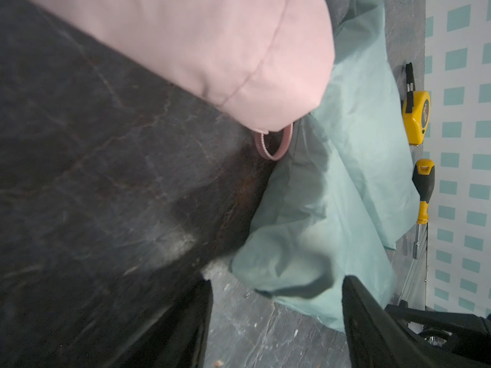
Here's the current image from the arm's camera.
[request] how far ahead along the gripper direction is the screwdriver
[reply] about 25.5cm
[request] Does the screwdriver sit on the left-hand side of the gripper in this picture?
[reply] nope
